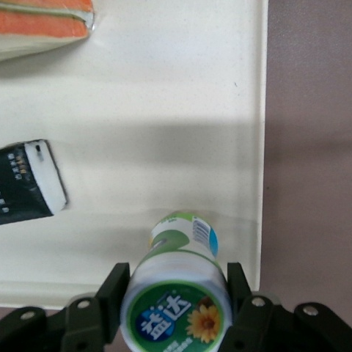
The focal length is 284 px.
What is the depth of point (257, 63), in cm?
18.4
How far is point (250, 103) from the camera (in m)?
0.192
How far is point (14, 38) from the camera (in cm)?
14.7
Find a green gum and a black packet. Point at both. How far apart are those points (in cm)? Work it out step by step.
Green gum: pixel (177, 288), depth ≈ 12.7 cm
Black packet: pixel (11, 184), depth ≈ 19.5 cm
Difference in the image plane ≈ 12.9 cm
Depth difference = 19.5 - 12.7 = 6.8 cm
Distance = sqrt(difference in the image plane^2 + depth difference^2) = sqrt(12.9^2 + 6.8^2) = 14.6 cm
